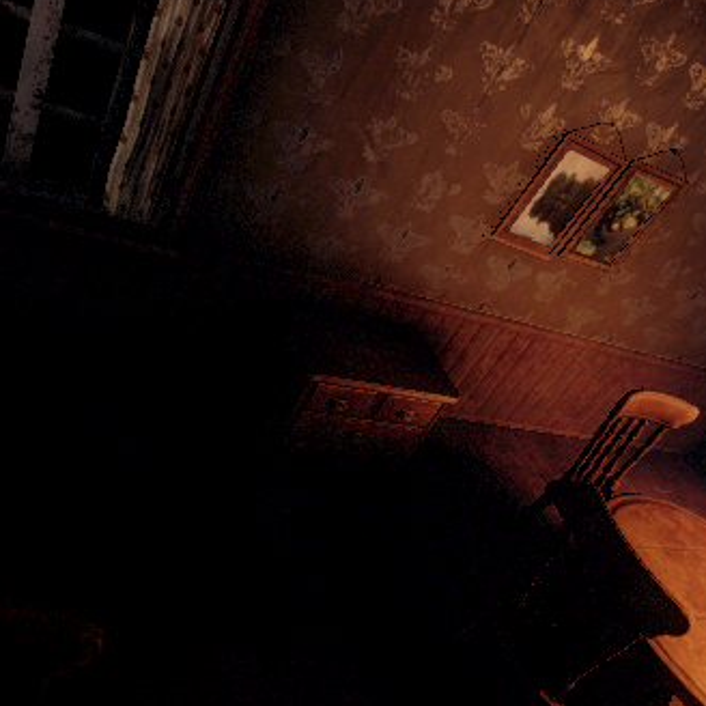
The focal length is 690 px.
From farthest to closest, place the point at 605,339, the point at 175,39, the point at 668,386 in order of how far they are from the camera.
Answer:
1. the point at 668,386
2. the point at 605,339
3. the point at 175,39

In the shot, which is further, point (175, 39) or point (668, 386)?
point (668, 386)

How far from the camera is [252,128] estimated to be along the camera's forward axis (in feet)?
10.5

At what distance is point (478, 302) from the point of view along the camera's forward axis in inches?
174

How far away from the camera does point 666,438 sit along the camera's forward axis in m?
6.17

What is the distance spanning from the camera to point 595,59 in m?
3.56

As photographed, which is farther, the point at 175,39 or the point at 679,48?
the point at 679,48

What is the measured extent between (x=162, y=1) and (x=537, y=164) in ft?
6.99

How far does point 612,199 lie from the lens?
417 centimetres

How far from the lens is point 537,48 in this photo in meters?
3.42

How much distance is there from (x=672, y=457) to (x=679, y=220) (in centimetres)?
260

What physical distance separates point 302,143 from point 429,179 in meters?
0.75

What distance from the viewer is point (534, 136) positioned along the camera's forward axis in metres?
3.74

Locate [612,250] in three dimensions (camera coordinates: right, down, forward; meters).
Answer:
(1.59, -0.63, 4.47)

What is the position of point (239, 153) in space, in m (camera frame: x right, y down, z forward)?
(-0.55, -0.94, 3.25)

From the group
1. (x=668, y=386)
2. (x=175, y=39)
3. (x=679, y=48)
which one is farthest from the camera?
(x=668, y=386)

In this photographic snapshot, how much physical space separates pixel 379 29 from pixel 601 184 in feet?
5.46

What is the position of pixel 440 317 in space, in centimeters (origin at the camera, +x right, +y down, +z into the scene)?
(52, -22, 434)

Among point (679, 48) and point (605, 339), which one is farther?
point (605, 339)

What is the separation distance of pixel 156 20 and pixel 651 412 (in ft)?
10.2

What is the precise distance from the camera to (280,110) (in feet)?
10.4

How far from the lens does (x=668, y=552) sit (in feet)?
11.1

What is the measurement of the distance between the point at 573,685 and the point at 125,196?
2.77 metres
